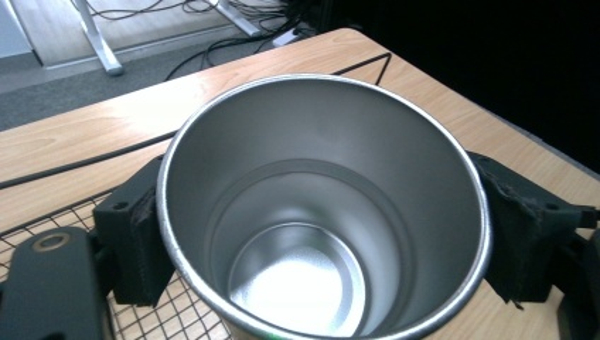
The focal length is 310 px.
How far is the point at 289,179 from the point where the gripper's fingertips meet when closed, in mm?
17

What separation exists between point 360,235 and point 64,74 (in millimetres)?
1752

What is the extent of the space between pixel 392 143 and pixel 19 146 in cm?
41.0

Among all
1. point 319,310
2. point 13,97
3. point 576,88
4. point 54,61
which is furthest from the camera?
point 54,61

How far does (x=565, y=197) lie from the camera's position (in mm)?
363

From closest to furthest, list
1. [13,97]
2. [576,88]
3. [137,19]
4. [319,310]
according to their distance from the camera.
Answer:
[319,310] → [576,88] → [13,97] → [137,19]

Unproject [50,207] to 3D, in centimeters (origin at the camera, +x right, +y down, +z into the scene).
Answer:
(-23.9, 3.6, 29.1)

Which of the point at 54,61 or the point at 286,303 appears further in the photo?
the point at 54,61

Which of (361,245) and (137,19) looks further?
(137,19)

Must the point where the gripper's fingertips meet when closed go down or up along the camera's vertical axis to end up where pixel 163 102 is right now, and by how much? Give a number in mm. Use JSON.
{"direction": "up", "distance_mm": 83}

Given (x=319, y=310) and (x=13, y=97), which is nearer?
(x=319, y=310)

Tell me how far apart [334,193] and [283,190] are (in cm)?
2.0

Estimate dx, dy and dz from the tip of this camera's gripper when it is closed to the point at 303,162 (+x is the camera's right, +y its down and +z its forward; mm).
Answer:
(-3, 2, 9)

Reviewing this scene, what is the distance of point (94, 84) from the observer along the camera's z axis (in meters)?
1.379

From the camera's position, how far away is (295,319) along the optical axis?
107 mm

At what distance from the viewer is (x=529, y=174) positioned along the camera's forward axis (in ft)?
1.250

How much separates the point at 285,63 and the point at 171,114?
19.7cm

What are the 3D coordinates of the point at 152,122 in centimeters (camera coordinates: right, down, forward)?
(-18.1, -5.9, 37.5)

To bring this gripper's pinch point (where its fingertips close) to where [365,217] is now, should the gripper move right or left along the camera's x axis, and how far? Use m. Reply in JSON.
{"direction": "right", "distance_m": 0.020}

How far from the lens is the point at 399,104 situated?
0.097 m

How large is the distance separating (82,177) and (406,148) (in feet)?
1.104

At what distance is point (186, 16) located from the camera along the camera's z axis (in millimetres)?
1856

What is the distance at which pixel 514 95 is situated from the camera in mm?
817

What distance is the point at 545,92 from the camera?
752 mm

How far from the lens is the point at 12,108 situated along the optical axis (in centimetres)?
123.3

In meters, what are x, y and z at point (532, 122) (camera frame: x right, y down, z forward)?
(0.609, -0.125, 0.797)

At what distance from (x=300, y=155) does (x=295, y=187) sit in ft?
0.048
